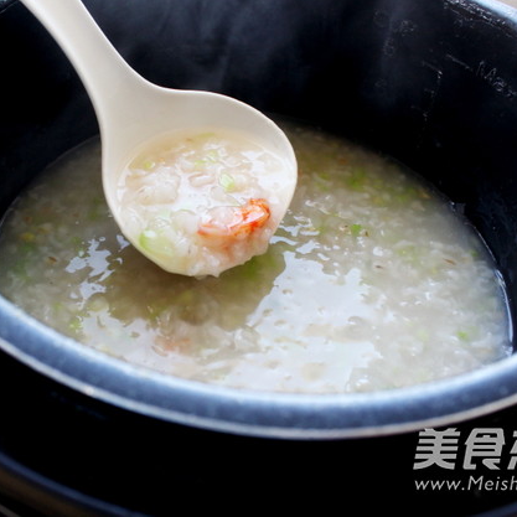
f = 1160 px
Could you work out the distance between the creamy broth located at (279, 304) and the pink shrimp located at (238, 221)?
(A) 40 mm
(B) 57 mm
A
Where along the depth axis is the pink shrimp, counting from the camera?
(A) 273 mm
(B) 461 mm
B
Estimate the camera's range to the creamy broth.
(A) 475 mm
(B) 281 mm
A
